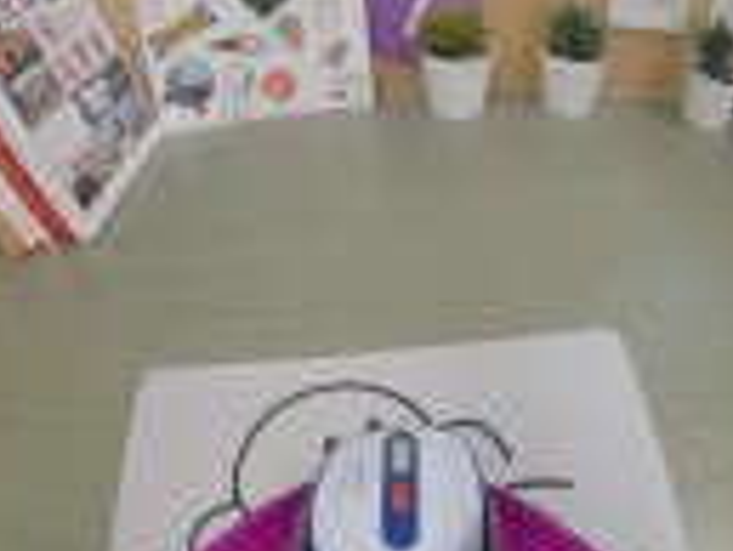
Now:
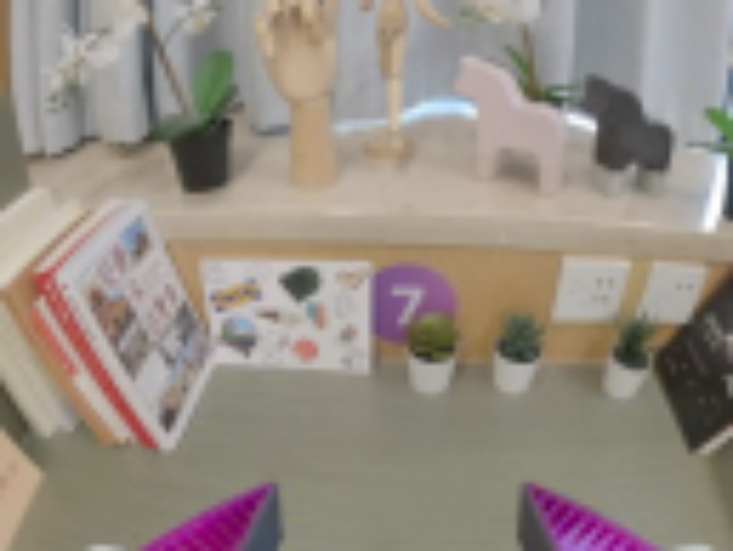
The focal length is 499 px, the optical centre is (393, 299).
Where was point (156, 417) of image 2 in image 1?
[68, 189]
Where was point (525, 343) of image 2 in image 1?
[584, 36]
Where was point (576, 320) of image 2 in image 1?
[639, 27]
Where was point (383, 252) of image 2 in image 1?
out of view
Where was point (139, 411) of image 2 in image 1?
[45, 185]
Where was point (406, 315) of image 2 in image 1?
[413, 20]
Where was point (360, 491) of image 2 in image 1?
[374, 238]
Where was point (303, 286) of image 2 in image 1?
out of view
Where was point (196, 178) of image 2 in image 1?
out of view
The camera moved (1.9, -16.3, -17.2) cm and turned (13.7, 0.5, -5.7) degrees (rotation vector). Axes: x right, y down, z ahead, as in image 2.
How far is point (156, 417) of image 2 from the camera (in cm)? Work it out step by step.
Same point in image 1: (68, 189)
Lens distortion: too large to triangulate
Depth by eye ≈ 49.1 cm
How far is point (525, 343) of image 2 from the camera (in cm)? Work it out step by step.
Same point in image 1: (584, 36)
Lens distortion: too large to triangulate
Depth by eye ≈ 56.4 cm
